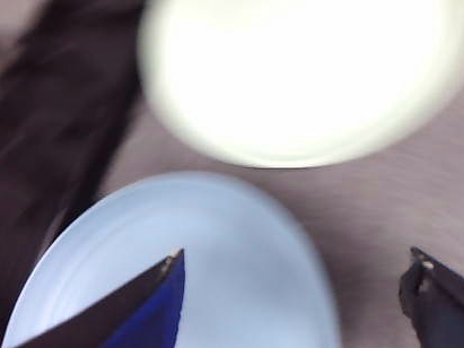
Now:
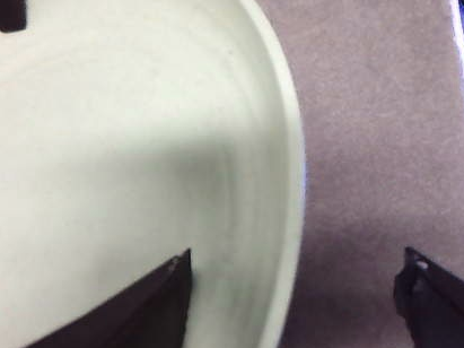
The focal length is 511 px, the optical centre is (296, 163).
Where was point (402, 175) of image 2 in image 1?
out of view
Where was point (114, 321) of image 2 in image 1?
on the gripper
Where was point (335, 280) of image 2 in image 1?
hidden
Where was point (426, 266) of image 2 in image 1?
on the gripper
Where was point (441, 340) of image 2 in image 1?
on the gripper
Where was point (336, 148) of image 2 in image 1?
out of view
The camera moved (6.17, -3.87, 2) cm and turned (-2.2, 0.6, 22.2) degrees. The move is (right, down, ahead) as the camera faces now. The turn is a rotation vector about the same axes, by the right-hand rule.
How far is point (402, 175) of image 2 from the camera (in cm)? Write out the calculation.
Same point in image 1: out of view, so can't triangulate
Depth by eye ≈ 24.7 cm
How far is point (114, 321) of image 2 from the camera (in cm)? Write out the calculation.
Same point in image 1: it moves with the camera, so can't triangulate
Depth by eye ≈ 9.4 cm
